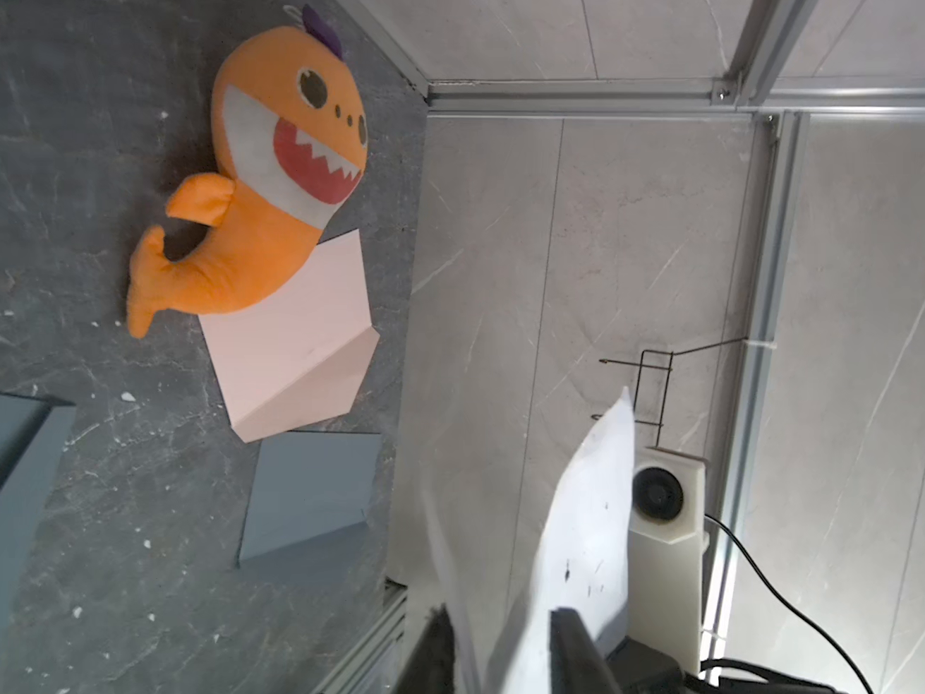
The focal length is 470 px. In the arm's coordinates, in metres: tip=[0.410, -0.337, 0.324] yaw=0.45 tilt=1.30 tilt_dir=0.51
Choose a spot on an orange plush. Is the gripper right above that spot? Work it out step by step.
Orange plush: pixel (267, 190)
Going straight down, the gripper lands: left of the image
Error right in the image ≈ 0.230 m
Error up in the image ≈ 0.064 m
Image right, in the arm's axes = (cos(yaw), sin(yaw)) = (cos(0.45), sin(0.45)) = (0.900, 0.435)
Image up, in the arm's axes = (-sin(yaw), cos(yaw)) = (-0.435, 0.900)
Move = error right * image right + error up * image up = 0.230 * (0.900, 0.435) + 0.064 * (-0.435, 0.900) = (0.179, 0.158) m
New position = tip + move = (0.410, -0.337) + (0.179, 0.158) = (0.589, -0.179) m
Distance to move = sqrt(0.179^2 + 0.158^2) = 0.239 m
Lined up (within 0.02 m)? 0.239 >= 0.02, so no
